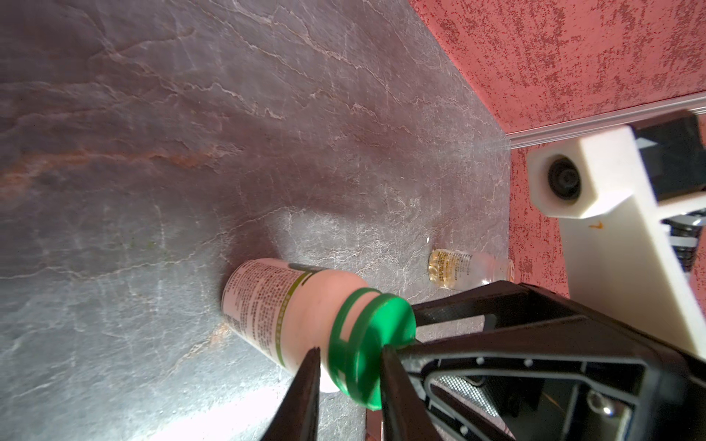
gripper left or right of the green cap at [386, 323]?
Left.
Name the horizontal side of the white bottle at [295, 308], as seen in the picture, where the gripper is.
Right.
